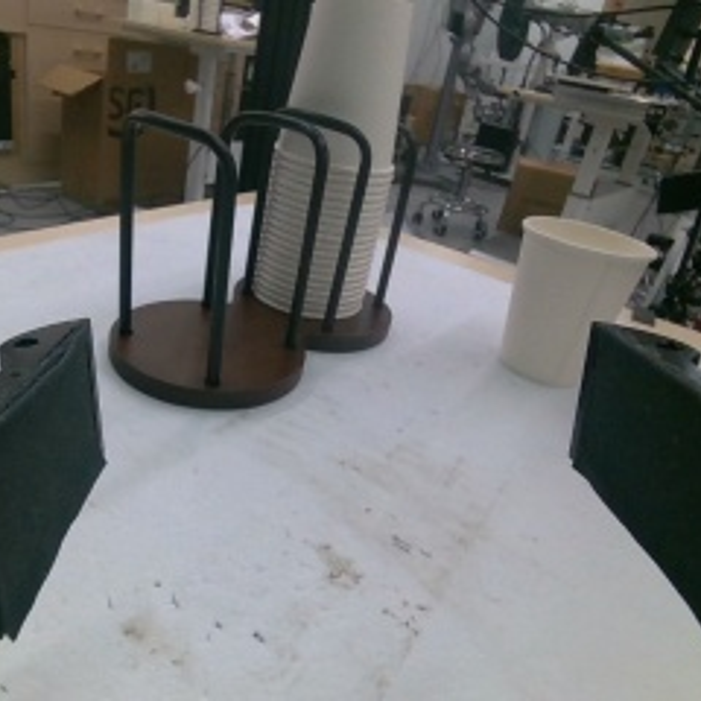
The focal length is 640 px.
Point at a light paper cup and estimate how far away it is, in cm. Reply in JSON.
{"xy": [582, 264], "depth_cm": 35.8}
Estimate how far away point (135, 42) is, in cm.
243.0
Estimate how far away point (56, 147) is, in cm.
288.8
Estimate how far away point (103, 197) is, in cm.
266.4
